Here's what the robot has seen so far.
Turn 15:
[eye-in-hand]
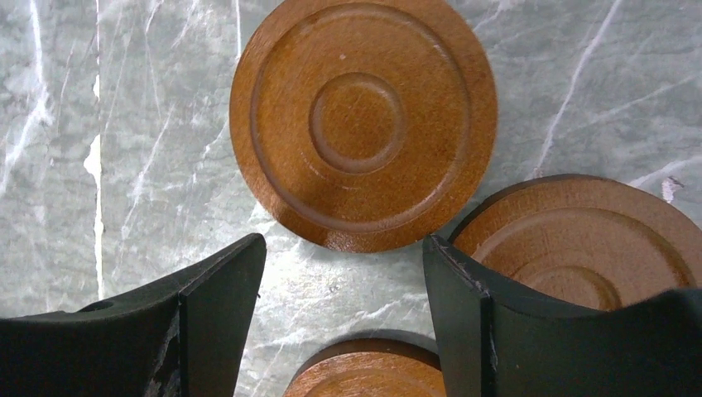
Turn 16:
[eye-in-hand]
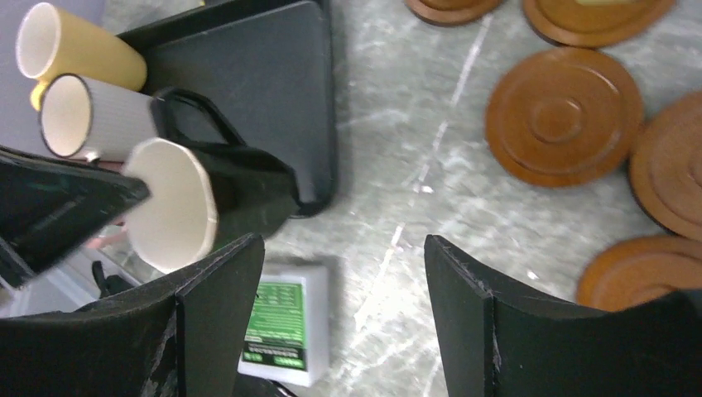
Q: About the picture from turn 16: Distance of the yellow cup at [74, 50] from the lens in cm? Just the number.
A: 38
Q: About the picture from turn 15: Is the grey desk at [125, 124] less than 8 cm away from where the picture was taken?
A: No.
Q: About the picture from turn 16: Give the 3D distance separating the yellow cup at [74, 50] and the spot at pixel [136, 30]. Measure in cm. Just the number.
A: 8
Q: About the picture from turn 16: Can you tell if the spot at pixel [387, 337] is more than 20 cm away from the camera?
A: Yes.
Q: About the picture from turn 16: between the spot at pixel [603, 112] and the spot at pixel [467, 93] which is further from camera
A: spot at pixel [467, 93]
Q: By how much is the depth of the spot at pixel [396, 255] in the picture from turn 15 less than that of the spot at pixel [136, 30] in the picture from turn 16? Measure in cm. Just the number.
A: 27
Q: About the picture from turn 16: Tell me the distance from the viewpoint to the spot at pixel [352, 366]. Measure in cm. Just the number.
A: 36
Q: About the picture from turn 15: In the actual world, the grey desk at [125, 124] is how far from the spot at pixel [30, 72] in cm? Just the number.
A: 6
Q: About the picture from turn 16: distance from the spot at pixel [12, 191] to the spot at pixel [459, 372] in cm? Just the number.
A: 22
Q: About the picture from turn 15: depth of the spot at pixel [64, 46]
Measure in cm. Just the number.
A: 17
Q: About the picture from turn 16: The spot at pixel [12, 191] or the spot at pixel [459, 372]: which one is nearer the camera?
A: spot at pixel [459, 372]
